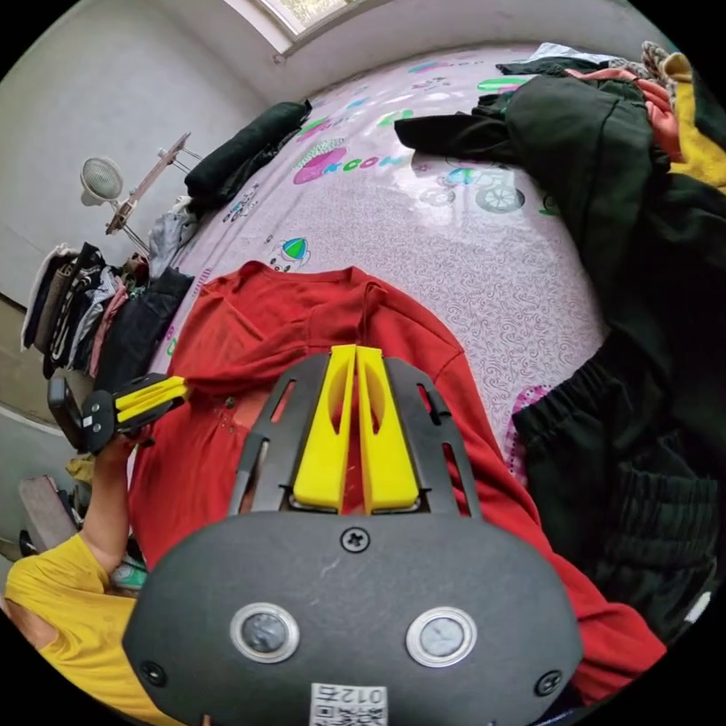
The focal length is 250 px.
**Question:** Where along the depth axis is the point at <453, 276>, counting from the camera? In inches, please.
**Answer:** 9.7 inches.

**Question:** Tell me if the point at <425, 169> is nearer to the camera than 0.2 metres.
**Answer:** No.

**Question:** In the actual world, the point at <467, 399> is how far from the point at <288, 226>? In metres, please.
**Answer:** 0.469 metres.

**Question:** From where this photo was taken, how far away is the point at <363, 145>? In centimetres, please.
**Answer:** 45.7 centimetres.

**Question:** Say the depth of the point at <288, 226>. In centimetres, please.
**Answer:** 45.1 centimetres.

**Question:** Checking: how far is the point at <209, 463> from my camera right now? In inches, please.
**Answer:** 12.3 inches.

